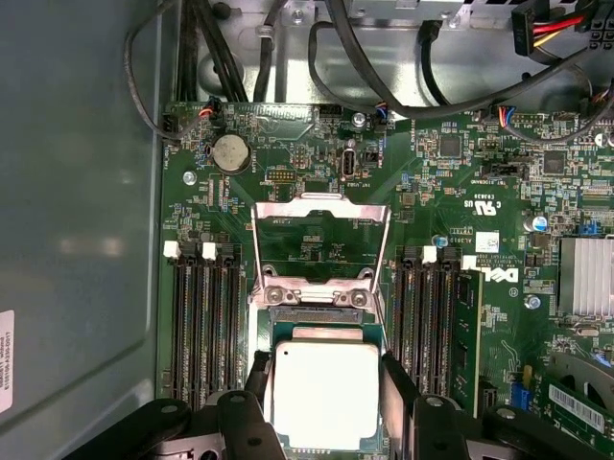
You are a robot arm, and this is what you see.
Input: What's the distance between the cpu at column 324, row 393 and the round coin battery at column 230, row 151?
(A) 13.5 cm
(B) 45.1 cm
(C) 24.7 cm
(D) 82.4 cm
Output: (A)
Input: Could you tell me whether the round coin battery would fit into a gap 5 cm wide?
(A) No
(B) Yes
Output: (B)
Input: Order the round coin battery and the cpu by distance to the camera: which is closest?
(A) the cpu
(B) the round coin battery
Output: (A)
